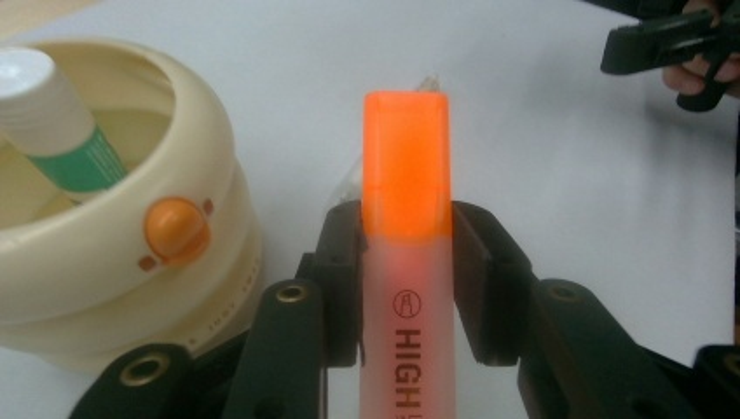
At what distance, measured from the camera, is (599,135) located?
0.276 metres

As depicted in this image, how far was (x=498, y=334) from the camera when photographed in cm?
7.5

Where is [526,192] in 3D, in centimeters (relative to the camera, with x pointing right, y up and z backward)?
(9.8, 1.1, -23.8)

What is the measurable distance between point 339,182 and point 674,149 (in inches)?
9.74

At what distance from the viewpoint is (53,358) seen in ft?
0.451

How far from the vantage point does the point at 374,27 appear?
0.331 m

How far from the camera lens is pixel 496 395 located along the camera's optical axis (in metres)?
0.169

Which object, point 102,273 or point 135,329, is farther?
point 135,329

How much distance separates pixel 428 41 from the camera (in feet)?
1.069

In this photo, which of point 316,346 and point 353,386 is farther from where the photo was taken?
point 353,386

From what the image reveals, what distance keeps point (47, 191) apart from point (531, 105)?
11.71 inches

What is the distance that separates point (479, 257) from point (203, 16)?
0.335 metres

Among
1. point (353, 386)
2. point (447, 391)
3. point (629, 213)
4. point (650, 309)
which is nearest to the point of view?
point (447, 391)

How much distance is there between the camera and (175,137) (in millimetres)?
109

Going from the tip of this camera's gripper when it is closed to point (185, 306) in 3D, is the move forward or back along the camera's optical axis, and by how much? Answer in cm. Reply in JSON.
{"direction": "forward", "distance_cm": 2.3}

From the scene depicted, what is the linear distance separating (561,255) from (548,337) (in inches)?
6.80

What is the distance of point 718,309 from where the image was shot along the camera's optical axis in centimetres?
20.5

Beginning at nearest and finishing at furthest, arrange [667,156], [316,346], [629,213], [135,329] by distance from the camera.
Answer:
[316,346]
[135,329]
[629,213]
[667,156]

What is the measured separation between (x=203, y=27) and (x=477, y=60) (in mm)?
227

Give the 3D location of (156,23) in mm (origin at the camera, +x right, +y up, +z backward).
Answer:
(-173, 150, -302)

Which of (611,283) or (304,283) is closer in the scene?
(304,283)

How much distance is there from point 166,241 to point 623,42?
0.678 feet

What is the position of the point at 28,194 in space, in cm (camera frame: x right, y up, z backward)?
(-13.8, 0.6, -15.2)

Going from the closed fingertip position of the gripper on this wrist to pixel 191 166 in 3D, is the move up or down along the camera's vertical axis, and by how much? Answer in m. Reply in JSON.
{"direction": "up", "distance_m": 0.020}

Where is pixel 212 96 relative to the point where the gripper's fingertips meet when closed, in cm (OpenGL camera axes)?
(-6.4, 4.6, -1.5)

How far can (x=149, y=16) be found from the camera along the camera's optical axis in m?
0.306

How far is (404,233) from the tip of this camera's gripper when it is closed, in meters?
0.031
